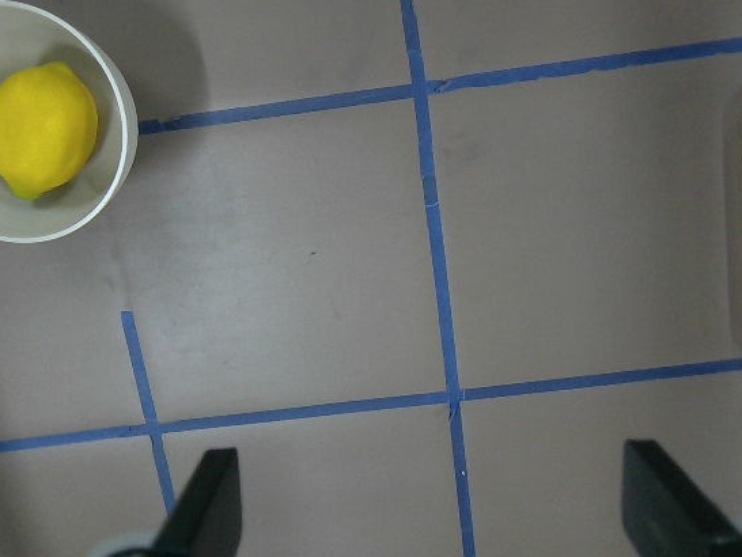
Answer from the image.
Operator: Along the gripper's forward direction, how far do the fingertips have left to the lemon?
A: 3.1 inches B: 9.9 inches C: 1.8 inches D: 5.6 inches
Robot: B
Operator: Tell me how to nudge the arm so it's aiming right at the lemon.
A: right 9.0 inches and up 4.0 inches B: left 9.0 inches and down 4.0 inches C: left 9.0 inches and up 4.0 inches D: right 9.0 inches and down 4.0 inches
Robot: C
